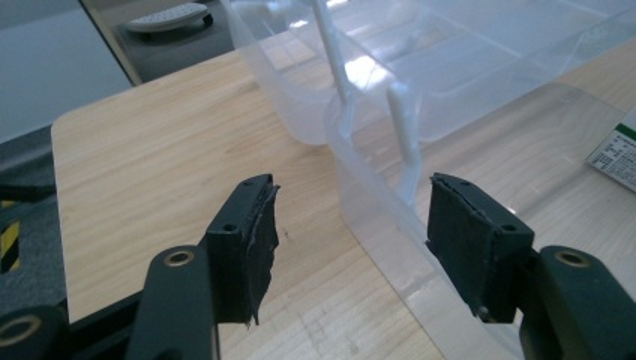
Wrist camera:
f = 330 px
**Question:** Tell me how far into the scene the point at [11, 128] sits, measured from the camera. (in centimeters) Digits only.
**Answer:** 116.8

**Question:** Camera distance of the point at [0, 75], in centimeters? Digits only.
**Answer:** 106.0

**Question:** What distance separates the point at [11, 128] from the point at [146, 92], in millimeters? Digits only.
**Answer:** 1172

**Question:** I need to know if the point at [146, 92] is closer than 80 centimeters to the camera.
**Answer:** yes

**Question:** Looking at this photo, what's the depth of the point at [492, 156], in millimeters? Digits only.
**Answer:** 304

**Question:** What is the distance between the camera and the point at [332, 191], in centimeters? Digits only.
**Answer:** 29.5

